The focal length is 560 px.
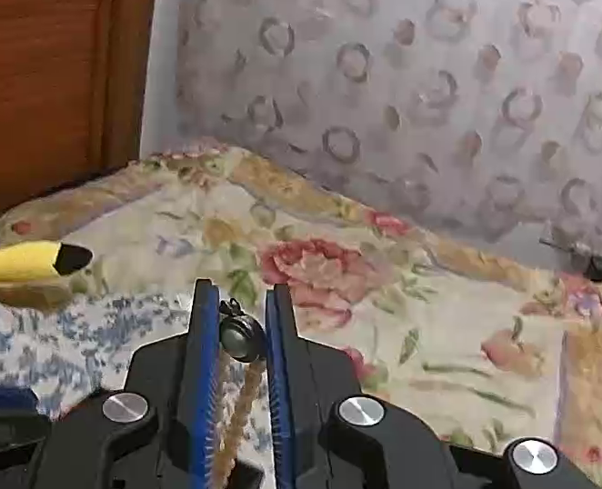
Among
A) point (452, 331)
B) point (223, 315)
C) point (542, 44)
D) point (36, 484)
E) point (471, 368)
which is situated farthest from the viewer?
point (542, 44)

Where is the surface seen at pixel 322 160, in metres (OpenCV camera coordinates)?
(0.087, -0.334, 2.224)

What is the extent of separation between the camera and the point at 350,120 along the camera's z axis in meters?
2.113

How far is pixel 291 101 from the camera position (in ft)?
7.122

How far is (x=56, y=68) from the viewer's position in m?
1.142

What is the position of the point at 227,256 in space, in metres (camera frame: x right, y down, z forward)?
(-0.153, 0.027, 1.171)

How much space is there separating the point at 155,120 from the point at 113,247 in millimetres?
1471

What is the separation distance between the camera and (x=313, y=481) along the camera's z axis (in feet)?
0.247

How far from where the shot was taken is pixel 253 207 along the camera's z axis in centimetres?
137.6

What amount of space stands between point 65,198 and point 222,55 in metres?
1.257

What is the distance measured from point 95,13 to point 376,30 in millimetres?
1103

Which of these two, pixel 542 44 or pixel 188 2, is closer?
pixel 542 44

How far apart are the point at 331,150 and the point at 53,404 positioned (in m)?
1.885

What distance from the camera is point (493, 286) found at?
1251mm

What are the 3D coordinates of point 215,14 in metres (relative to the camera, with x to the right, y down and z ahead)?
(-0.343, -0.937, 2.133)

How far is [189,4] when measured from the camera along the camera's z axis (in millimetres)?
2157

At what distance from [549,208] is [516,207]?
12.9 cm

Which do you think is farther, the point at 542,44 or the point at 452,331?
the point at 542,44

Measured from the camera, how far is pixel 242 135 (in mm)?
2306

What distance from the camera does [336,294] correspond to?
3.740ft

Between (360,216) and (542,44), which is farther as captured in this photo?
(542,44)

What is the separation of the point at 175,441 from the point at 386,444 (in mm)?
31

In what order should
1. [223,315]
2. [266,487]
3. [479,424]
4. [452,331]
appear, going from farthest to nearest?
1. [452,331]
2. [479,424]
3. [266,487]
4. [223,315]
